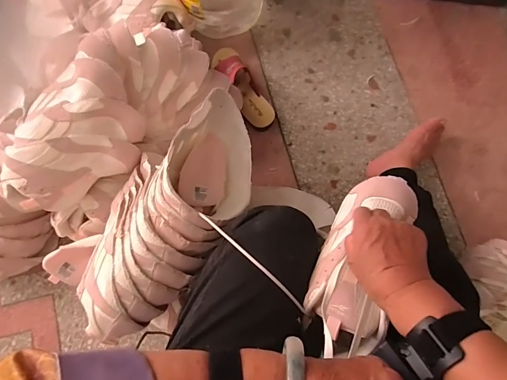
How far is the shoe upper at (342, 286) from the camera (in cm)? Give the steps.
Opposite edges: (380, 176), (333, 357)
True size ~ 22.6 cm
Size in pixels = sqrt((380 - 333)**2 + (357 - 176)**2) = 187 px
Focal length ~ 340 px
Distance = focal length * true size / size in pixels = 340 * 22.6 / 187 = 41.1 cm
